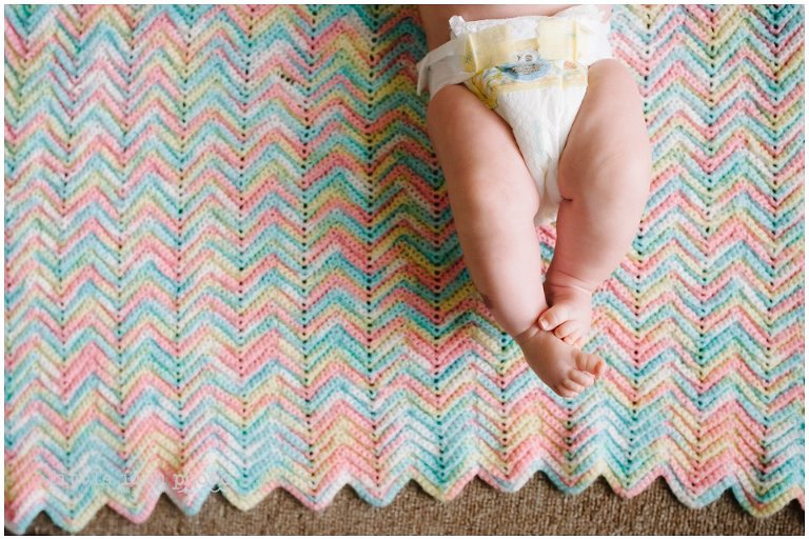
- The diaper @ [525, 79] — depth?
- around 952 millimetres
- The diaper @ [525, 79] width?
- around 175 millimetres
